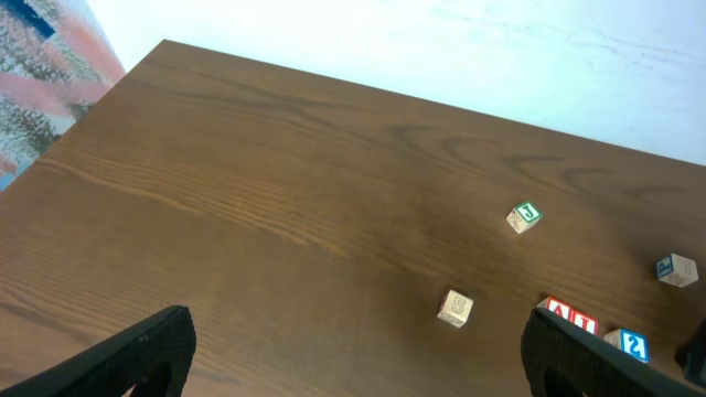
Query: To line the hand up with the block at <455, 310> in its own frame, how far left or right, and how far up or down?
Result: right: 11.8 centimeters, down: 23.3 centimeters
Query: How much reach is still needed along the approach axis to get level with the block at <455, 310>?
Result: 25.2 centimeters
